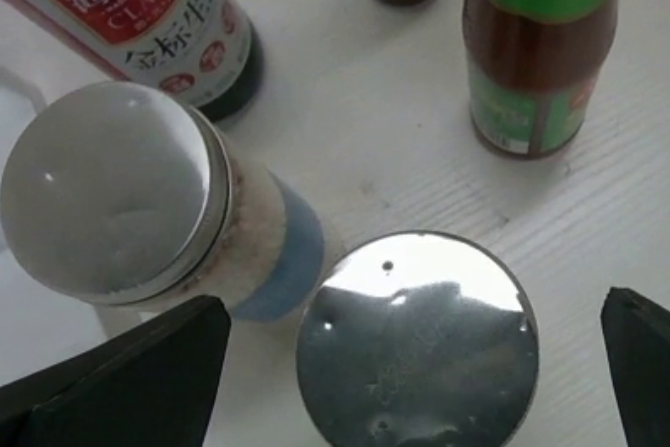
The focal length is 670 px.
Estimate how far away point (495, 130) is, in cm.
28.1
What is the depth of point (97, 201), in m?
0.17
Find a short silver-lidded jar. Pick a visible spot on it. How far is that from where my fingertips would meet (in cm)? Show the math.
Where the fingertips would meet: pixel (412, 308), depth ~ 14.9 cm
Short silver-lidded jar: pixel (419, 329), depth ~ 15.2 cm
Forward = object depth - fingertip depth = 15.2 - 14.9 = 0.3 cm
Right of the fingertips ~ 0.1 cm
Down from the fingertips ~ 0.5 cm
Total distance = sqrt(forward**2 + right**2 + down**2) = sqrt(0.3**2 + 0.1**2 + 0.5**2) = 0.6 cm
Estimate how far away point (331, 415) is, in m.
0.15
